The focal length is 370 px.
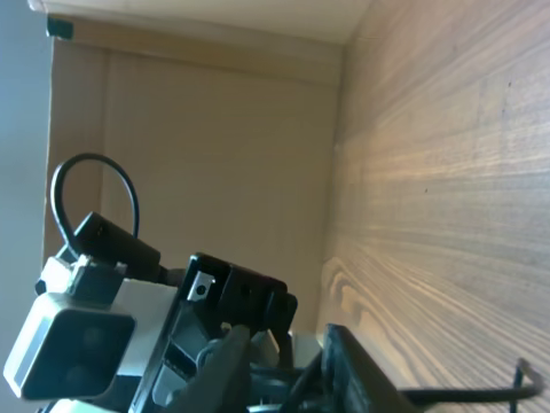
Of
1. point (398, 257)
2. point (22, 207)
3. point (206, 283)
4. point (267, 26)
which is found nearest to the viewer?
point (206, 283)

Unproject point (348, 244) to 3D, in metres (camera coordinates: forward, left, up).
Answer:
(0.791, -0.160, -0.082)

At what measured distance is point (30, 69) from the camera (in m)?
1.095

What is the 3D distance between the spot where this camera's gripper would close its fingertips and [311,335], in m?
0.974

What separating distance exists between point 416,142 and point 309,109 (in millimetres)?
496

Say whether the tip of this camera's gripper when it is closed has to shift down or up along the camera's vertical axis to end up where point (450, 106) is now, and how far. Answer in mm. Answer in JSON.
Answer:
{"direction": "up", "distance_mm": 155}

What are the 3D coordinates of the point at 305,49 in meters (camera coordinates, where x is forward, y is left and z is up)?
(0.963, -0.081, 0.408)

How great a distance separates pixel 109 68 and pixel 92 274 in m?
0.924

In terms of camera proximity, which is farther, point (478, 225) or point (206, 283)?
point (478, 225)

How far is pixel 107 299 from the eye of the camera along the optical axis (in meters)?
0.190

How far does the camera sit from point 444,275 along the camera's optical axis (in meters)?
0.420

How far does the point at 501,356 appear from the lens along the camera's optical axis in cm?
31.7

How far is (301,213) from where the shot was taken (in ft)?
3.243

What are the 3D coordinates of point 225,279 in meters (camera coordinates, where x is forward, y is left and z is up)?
(0.222, 0.029, -0.043)

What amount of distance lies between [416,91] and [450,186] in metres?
0.179

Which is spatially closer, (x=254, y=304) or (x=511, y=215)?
(x=254, y=304)

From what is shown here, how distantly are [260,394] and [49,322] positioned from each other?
98 mm

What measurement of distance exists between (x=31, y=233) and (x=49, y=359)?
1.152 metres

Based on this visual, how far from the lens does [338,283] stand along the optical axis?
83.6 centimetres

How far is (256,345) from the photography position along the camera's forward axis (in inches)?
7.77

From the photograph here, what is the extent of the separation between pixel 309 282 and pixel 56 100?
31.86 inches

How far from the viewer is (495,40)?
1.189ft

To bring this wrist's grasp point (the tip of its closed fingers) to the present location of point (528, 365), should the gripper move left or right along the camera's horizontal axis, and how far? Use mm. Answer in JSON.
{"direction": "right", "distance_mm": 200}

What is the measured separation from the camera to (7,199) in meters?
1.126

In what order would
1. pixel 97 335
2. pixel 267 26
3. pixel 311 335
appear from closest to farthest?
1. pixel 97 335
2. pixel 267 26
3. pixel 311 335

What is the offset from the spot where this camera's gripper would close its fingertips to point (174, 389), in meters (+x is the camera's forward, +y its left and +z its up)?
(0.088, 0.053, -0.055)
